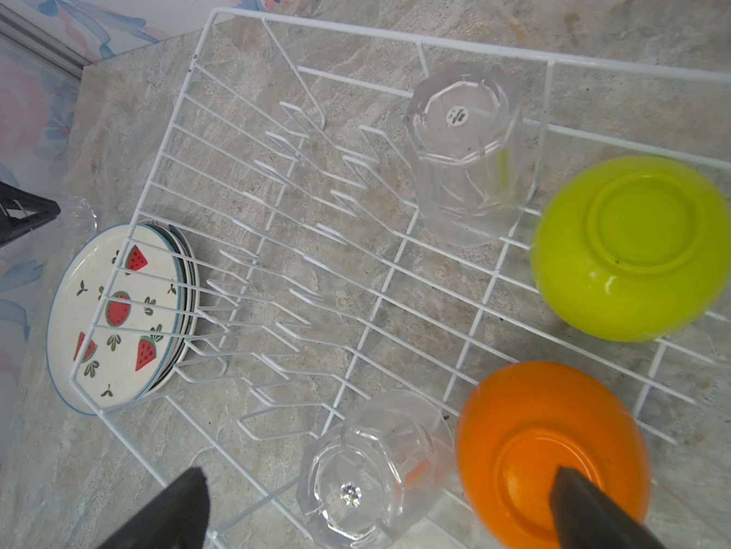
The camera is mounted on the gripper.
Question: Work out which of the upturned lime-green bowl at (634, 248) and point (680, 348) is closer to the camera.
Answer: the upturned lime-green bowl at (634, 248)

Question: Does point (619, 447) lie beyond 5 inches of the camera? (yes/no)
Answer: yes

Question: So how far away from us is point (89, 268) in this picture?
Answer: 18.6 inches

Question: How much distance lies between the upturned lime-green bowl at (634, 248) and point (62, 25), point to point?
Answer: 31.7 inches

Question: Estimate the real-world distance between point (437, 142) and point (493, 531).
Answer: 8.4 inches

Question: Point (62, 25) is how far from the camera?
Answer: 23.1 inches

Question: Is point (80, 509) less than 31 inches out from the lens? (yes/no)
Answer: yes

